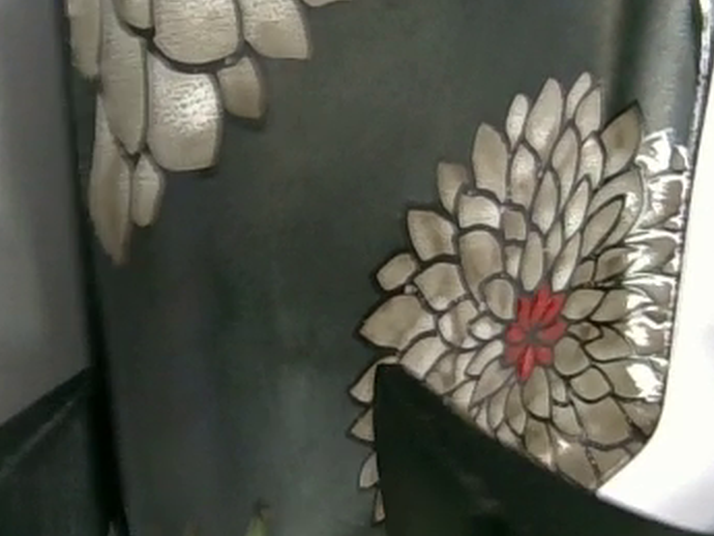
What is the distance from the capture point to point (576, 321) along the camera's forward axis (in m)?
0.245

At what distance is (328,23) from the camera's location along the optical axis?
15.0cm

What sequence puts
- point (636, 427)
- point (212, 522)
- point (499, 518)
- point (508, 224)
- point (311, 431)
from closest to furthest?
point (499, 518) < point (212, 522) < point (311, 431) < point (508, 224) < point (636, 427)

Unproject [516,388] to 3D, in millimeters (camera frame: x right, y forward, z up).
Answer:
(44, 232, -34)

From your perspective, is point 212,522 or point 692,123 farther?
point 692,123

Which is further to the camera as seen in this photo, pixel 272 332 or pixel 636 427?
pixel 636 427

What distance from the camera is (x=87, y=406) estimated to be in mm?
116

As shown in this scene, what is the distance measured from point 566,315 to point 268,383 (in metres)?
0.112

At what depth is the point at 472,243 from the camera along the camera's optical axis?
0.666ft

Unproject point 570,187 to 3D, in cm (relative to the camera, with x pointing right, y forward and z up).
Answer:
(5.8, 22.9, 2.2)

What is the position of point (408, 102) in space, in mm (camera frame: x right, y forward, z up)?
(11, 174, 35)

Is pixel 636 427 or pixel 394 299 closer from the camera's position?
pixel 394 299

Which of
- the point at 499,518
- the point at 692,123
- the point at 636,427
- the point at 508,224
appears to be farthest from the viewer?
the point at 636,427

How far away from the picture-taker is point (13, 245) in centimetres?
12.5

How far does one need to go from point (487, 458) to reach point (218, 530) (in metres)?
0.077

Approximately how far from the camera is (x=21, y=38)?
0.118 m

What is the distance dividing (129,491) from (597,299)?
0.163m

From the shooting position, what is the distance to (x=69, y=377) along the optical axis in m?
0.138

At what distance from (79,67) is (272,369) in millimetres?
81

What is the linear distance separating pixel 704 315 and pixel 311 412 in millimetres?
238

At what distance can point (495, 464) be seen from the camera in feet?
0.315

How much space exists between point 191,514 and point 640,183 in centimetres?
16.1

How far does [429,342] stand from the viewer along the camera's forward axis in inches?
7.88
